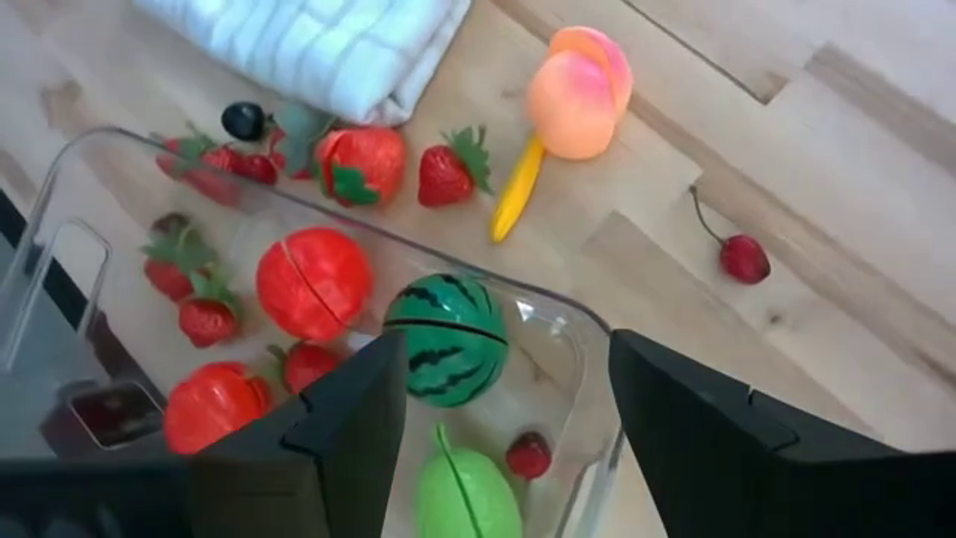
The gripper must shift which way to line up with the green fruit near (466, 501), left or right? left
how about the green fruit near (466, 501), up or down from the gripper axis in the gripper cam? down
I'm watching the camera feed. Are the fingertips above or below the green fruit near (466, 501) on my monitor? above
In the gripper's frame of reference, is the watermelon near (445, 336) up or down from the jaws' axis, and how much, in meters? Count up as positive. -0.046
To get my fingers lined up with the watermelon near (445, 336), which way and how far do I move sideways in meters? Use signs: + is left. 0.024
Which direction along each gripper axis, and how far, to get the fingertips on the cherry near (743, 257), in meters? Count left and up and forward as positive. (-0.116, -0.021, 0.121)
